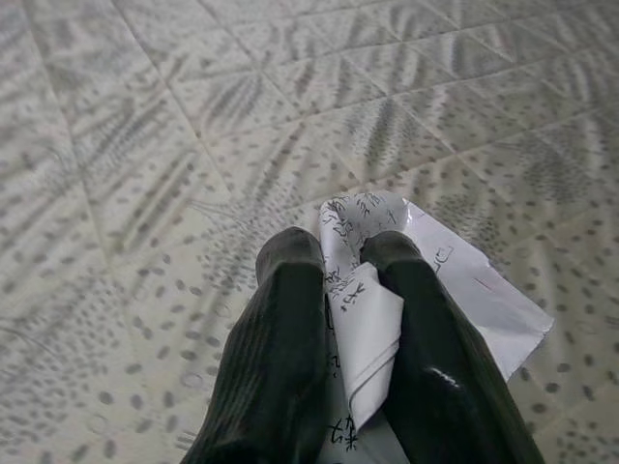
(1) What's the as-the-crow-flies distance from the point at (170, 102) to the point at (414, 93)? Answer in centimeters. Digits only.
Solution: 25.2
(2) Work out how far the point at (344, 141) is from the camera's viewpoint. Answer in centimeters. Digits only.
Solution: 36.1
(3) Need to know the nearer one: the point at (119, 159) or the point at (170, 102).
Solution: point at (119, 159)
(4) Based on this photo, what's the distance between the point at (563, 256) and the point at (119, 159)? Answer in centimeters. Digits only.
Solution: 36.3
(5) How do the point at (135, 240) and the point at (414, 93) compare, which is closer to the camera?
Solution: point at (135, 240)
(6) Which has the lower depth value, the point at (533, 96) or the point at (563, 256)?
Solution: point at (563, 256)
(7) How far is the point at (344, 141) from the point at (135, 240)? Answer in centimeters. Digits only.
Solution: 19.8
